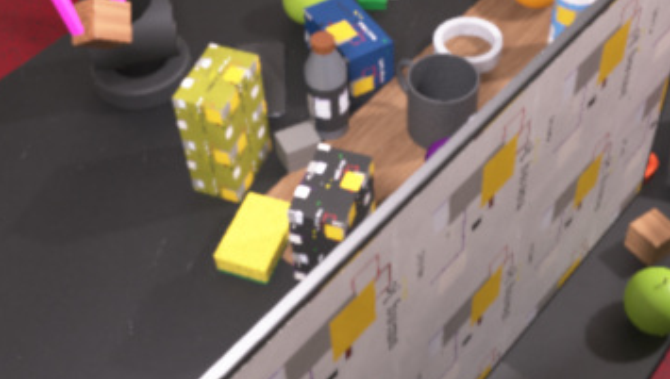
What is the depth value of the monitor at (435, 313)?
[1] 0.24 m
[2] 1.22 m
[3] 0.71 m
[4] 0.41 m
=> 3
Tell me the distance from the viewpoint to the spot at pixel (285, 238).
[1] 0.58 m
[2] 1.17 m
[3] 2.36 m
=> 2
Please compute the straight-line distance between the spot at pixel (318, 140) and the spot at pixel (87, 296).
[1] 0.16 m
[2] 0.23 m
[3] 0.33 m
[4] 0.11 m
=> 3
How much distance lies between the box at (353, 42) and the monitor at (435, 313), point to point?
[1] 0.40 m
[2] 0.24 m
[3] 0.66 m
[4] 1.10 m
=> 3
